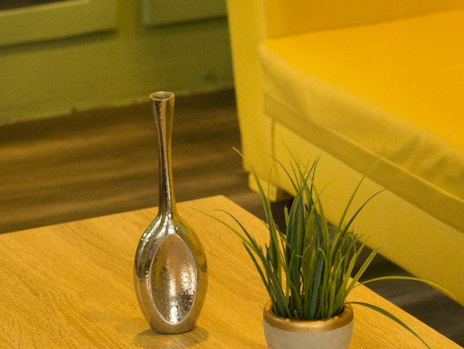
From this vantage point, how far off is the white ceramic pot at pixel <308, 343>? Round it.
~2.9m

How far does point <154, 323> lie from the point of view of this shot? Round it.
~3.1m

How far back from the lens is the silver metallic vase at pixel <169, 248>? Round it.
~3.1m

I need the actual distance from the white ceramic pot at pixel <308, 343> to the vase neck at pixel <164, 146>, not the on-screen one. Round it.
~0.3m

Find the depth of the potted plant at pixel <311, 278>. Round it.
~2.9m

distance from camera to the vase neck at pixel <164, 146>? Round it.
~3.1m

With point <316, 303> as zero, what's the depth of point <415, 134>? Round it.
~1.1m

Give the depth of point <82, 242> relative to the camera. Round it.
~3.5m

